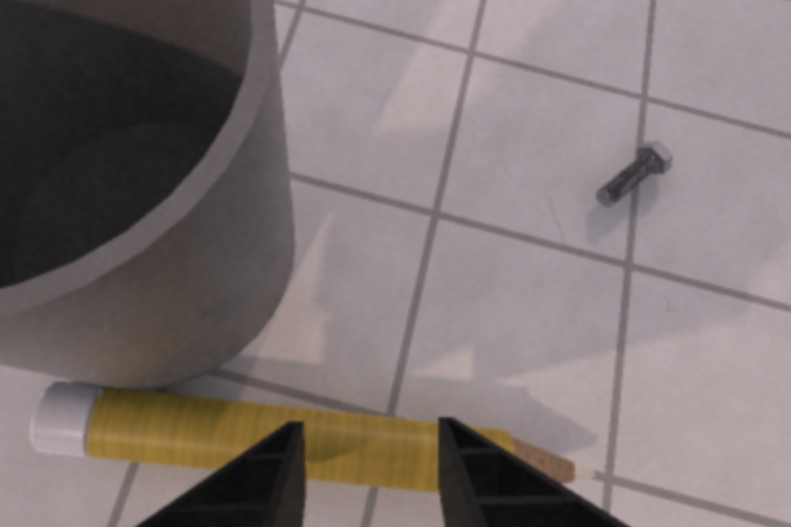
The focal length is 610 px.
Operator: How far sideways must you move the gripper to be aligned with the marker at <239, 426> in inches?
Robot: left by 1.2 inches
Operator: How far sideways must you move the gripper to be aligned with the bolt at <636, 173> in inches?
Robot: right by 3.0 inches
Operator: how far in front of the tool tip is the bolt at <636, 173>, along the approach
Use inches.
Robot: 2.2 inches
Operator: Approach-axis distance from fingertips to the marker at <239, 426>, please. Use inches.
Robot: 0.4 inches
